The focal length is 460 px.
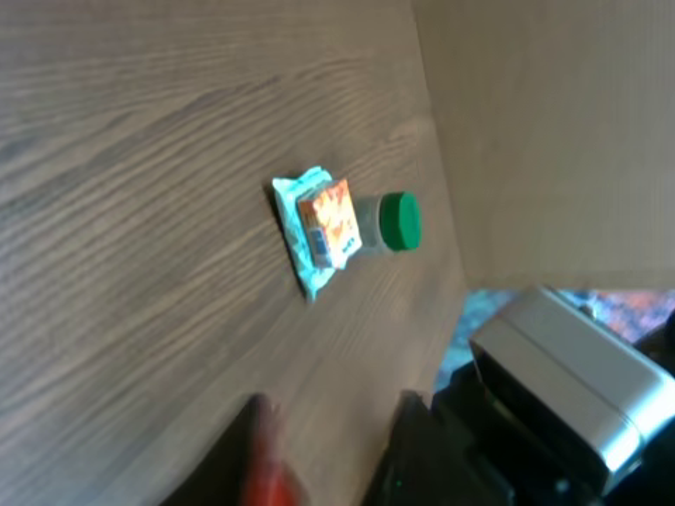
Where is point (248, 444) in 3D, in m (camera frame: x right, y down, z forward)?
(-0.014, 0.030, 0.070)

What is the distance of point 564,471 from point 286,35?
455mm

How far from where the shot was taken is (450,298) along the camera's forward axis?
2.967ft

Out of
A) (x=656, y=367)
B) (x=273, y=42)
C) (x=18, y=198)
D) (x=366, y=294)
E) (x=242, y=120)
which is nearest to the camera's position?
(x=656, y=367)

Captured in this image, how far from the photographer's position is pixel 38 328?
0.243m

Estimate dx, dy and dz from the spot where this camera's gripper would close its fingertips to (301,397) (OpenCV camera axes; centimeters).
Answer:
(-3.3, 10.9, 35.6)

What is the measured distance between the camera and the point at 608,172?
78.9cm

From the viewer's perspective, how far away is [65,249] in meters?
0.258

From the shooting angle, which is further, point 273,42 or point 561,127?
point 561,127

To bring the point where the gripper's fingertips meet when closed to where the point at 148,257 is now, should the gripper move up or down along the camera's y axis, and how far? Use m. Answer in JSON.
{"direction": "up", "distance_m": 0.031}

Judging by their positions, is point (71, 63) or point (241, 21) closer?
point (71, 63)

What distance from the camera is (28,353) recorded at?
0.238 m

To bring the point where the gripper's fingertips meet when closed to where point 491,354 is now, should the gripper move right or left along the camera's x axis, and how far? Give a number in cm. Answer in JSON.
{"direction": "right", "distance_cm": 4.1}

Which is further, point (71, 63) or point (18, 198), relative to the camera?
point (71, 63)

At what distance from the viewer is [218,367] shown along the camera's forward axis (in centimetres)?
35.7

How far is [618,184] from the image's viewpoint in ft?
2.595

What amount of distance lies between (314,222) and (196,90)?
14.9 cm

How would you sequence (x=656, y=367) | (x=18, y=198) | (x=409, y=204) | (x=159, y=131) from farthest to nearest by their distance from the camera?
(x=409, y=204), (x=159, y=131), (x=18, y=198), (x=656, y=367)

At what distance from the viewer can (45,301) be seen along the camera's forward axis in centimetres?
24.7

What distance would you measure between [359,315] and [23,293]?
0.389 m

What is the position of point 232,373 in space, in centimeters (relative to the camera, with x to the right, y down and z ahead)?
(-8.6, 9.8, 37.0)

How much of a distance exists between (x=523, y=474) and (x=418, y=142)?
711 mm

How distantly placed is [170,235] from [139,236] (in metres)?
0.026

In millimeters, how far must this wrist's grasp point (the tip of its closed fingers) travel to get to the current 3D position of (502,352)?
48

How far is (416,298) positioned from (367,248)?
0.861 ft

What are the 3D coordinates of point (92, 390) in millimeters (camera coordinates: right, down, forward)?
(-146, 82, 267)

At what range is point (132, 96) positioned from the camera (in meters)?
0.304
